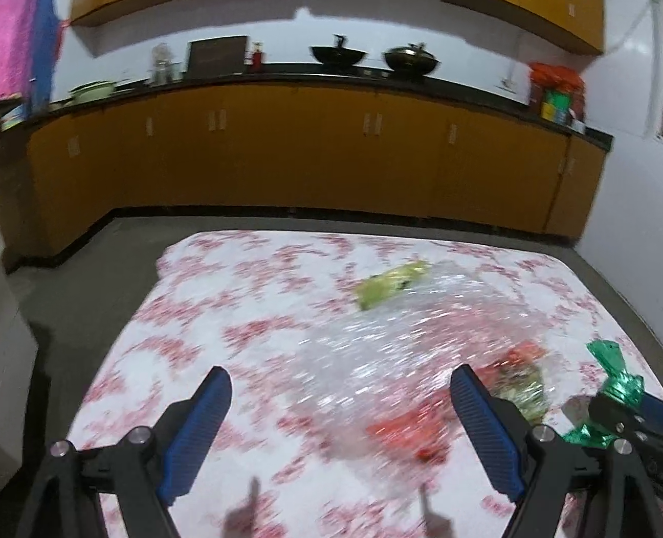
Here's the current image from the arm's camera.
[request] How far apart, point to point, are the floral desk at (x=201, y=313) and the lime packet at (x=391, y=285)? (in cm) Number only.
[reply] 17.2
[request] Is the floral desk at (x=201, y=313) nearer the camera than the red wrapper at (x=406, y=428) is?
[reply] no
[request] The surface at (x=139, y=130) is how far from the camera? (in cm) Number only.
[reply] 135.8
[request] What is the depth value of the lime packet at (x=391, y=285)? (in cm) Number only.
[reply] 28.0
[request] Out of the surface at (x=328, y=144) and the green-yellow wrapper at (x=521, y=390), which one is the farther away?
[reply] surface at (x=328, y=144)
